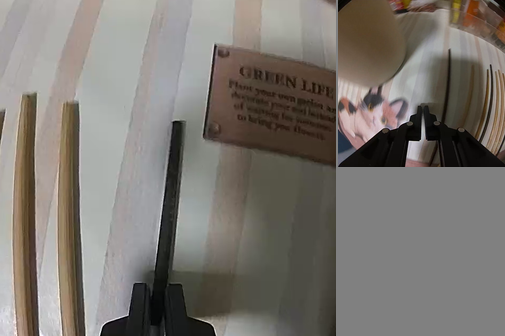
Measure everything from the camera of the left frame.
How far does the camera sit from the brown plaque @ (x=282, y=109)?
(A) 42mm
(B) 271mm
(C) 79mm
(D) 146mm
D
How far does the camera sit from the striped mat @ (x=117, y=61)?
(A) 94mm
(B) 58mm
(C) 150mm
C
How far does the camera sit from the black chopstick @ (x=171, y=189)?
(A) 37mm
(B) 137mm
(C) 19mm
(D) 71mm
B
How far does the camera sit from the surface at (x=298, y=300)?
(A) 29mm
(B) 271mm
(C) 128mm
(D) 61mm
C
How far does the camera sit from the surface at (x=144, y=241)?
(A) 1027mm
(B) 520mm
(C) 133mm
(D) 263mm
C
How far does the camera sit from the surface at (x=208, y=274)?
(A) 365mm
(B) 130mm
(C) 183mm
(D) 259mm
B
